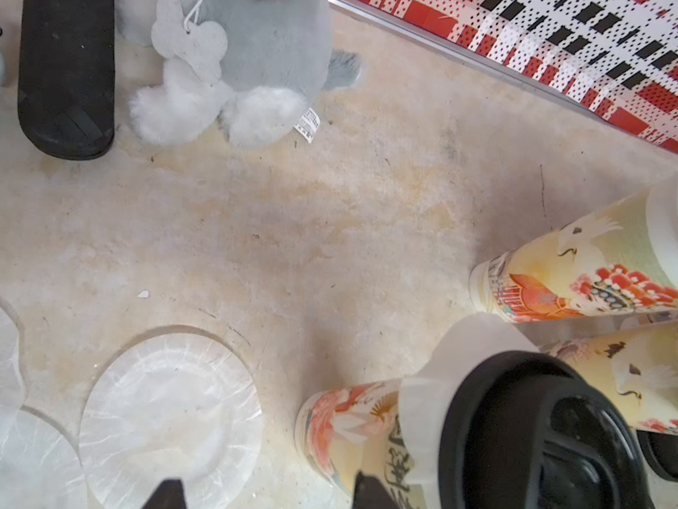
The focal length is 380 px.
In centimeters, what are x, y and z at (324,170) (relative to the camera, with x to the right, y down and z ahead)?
(-1.7, -7.2, 36.7)

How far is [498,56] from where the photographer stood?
1.902 ft

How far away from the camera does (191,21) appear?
8.84 inches

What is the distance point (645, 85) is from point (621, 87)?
27 mm

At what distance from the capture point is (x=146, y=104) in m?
0.262

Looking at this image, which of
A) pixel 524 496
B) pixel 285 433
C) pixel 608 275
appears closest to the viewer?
pixel 524 496

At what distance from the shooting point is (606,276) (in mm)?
307

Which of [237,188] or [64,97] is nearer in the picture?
[64,97]

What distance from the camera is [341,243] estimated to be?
0.353m

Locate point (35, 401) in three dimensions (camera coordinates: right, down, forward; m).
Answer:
(-0.190, 0.086, 0.206)

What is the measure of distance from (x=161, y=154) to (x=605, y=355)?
14.86 inches

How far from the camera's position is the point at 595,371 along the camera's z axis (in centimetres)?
34.1

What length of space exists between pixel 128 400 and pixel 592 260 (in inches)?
13.26

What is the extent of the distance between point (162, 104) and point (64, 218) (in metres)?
0.103

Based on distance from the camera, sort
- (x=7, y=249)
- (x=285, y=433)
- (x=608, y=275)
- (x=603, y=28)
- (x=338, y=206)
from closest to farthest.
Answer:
(x=7, y=249) → (x=285, y=433) → (x=608, y=275) → (x=338, y=206) → (x=603, y=28)

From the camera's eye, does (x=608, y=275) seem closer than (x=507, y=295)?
Yes

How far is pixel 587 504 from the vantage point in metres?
0.147

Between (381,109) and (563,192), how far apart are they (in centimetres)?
26.0

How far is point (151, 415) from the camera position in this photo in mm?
237

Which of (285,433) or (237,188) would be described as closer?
(285,433)

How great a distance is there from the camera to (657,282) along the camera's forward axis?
0.285m

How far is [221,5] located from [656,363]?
1.178 ft

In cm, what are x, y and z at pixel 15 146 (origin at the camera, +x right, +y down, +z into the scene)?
(-22.8, -7.2, 23.8)
